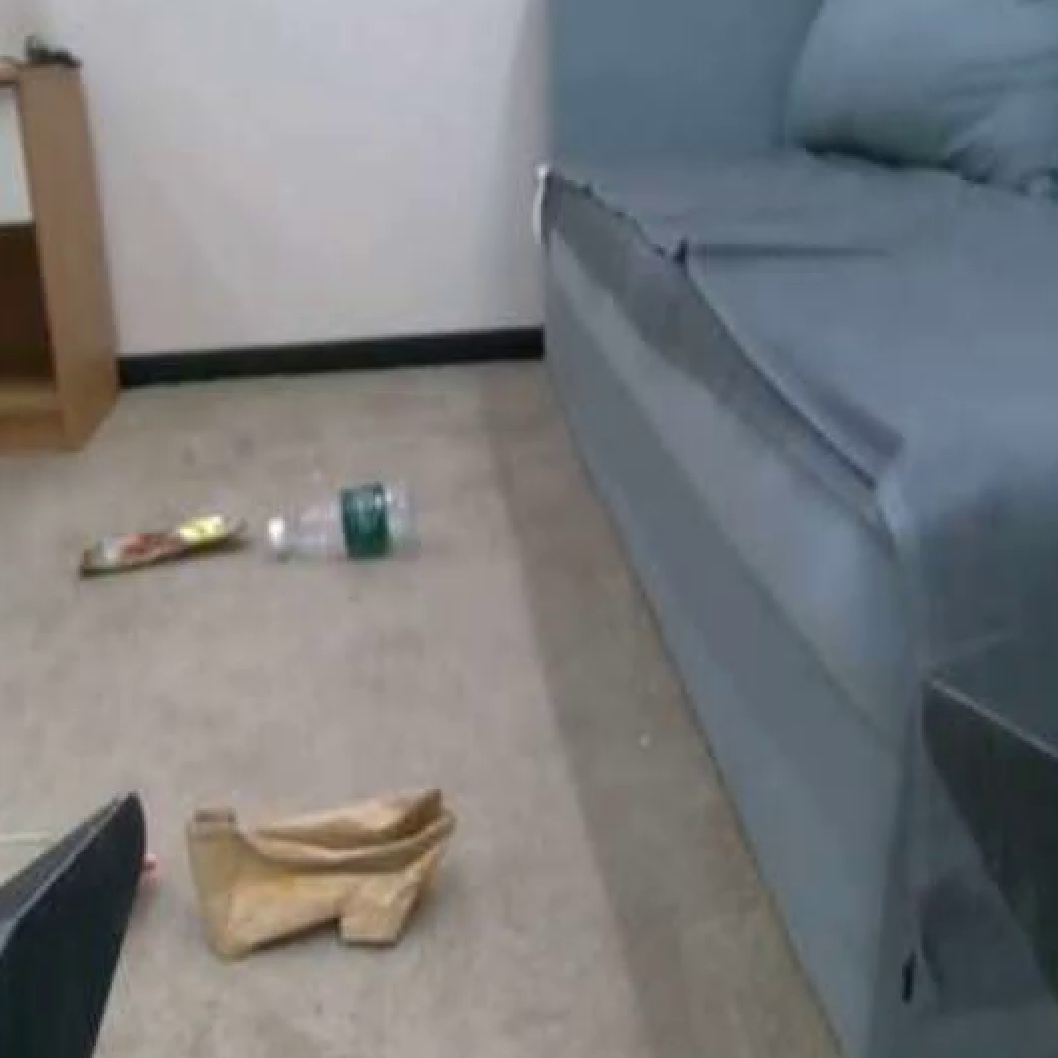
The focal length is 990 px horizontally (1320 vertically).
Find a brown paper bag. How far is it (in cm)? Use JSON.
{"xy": [351, 866], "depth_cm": 69.5}
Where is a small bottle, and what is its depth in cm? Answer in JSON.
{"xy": [365, 519], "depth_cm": 118.1}
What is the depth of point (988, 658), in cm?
43.1
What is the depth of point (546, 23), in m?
1.629
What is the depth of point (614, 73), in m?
1.597
